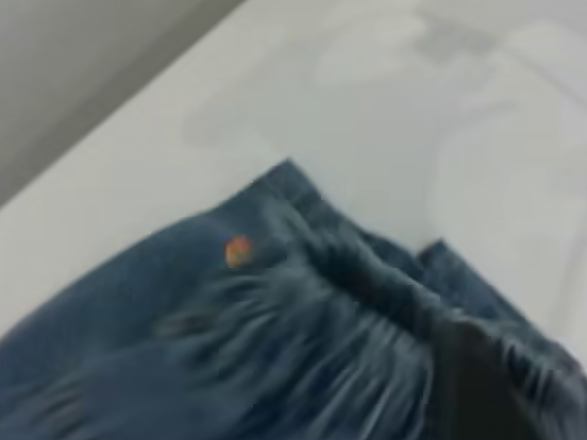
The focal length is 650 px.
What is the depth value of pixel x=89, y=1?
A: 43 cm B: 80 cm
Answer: A
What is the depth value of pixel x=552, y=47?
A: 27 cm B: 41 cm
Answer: B
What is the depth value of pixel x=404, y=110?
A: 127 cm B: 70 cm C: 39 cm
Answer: C
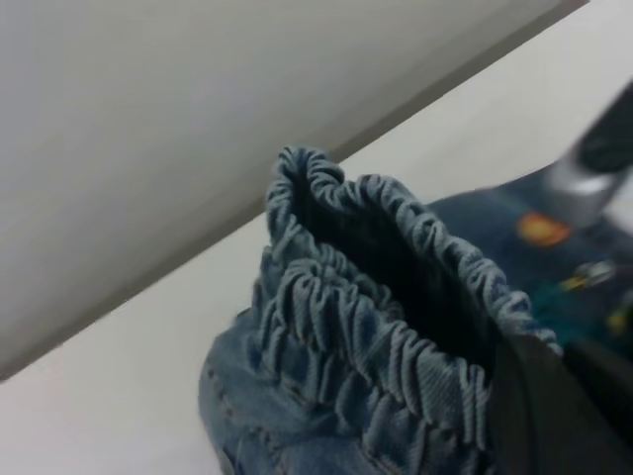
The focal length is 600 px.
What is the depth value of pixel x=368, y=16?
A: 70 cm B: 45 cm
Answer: B
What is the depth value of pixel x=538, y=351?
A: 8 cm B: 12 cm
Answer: B
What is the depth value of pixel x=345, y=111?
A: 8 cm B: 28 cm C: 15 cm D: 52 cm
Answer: D
